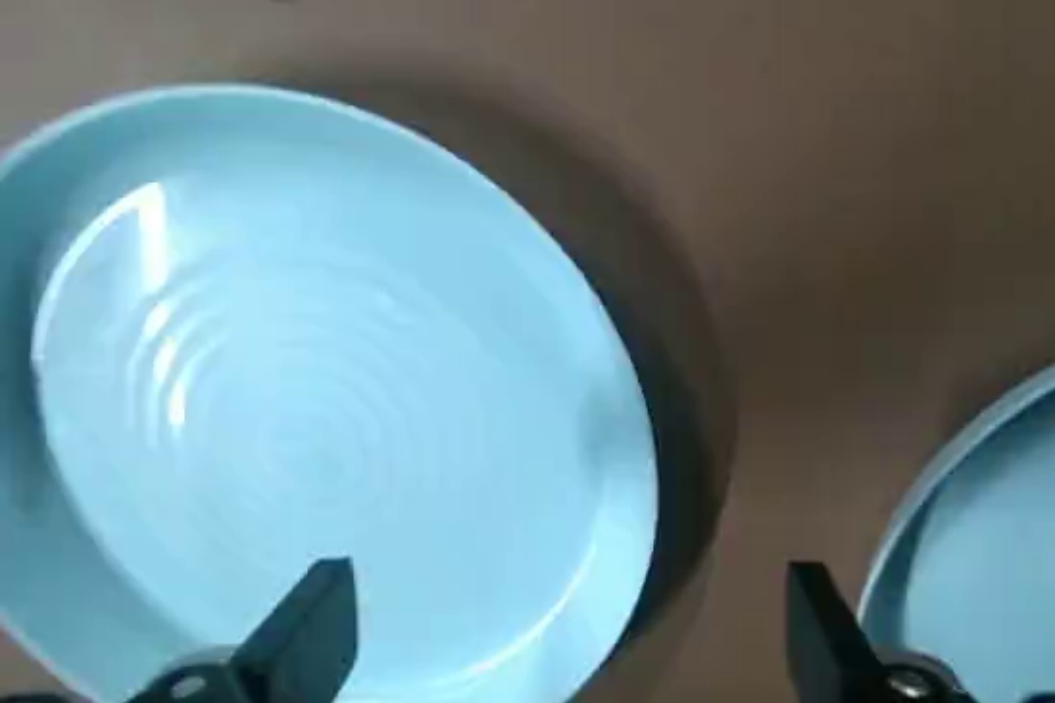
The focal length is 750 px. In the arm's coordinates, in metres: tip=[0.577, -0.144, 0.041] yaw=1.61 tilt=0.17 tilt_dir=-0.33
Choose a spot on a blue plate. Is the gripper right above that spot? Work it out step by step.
Blue plate: at (304, 342)
Going straight down, the gripper lands at: (594, 478)
Offset right in the image ≈ -0.075 m
Offset up in the image ≈ 0.036 m
Image right, in the arm's axes = (cos(yaw), sin(yaw)) = (cos(1.61), sin(1.61)) = (-0.039, 0.999)
Image up, in the arm's axes = (-sin(yaw), cos(yaw)) = (-0.999, -0.039)
Move = offset right × image right + offset up × image up = -0.075 × (-0.039, 0.999) + 0.036 × (-0.999, -0.039) = (-0.033, -0.076) m
Goal = tip + move = (0.577, -0.144) + (-0.033, -0.076) = (0.544, -0.220) m
Length of the move = √((-0.033)² + (-0.076)²) = 0.083 m
Lined up (within 0.02 m)? 0.083 ≥ 0.02, so no
